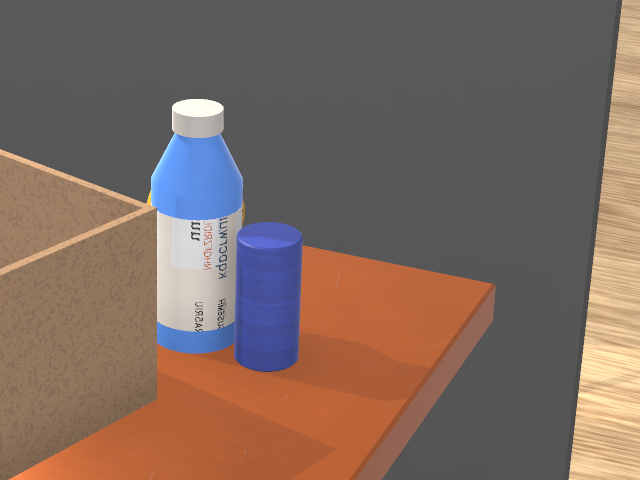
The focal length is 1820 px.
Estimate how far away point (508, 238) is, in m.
1.458
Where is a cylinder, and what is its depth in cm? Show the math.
Location: (268, 296)
Edge pixels: (266, 371), (269, 222)
Span in the image = sqrt((269 - 266)**2 + (371 - 222)**2) = 149 px
Actual span ~ 8.8 cm
Depth = focal length * actual span / span in the image = 1820 * 8.8 / 149 = 107.5 cm
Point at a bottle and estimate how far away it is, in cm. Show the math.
Location: (196, 231)
Edge pixels: (197, 99), (197, 353)
Span in the image = 353 - 99 = 254 px
Actual span ~ 15.3 cm
Depth = focal length * actual span / span in the image = 1820 * 15.3 / 254 = 109.6 cm
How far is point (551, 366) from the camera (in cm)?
148.8
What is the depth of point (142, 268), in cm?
99.7
